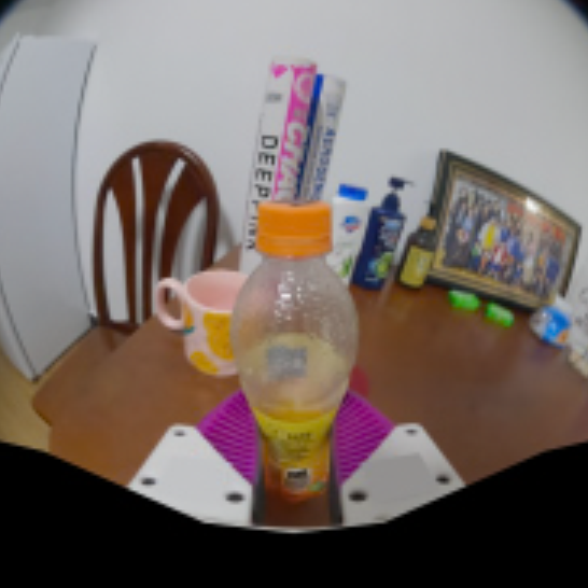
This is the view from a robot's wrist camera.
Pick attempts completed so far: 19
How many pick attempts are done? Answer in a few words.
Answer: 19 pick attempts
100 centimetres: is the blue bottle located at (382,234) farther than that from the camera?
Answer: Nope.
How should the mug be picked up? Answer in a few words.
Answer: Gently, by its handle
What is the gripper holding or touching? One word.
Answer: Bottle
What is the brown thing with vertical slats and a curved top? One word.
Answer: Chair
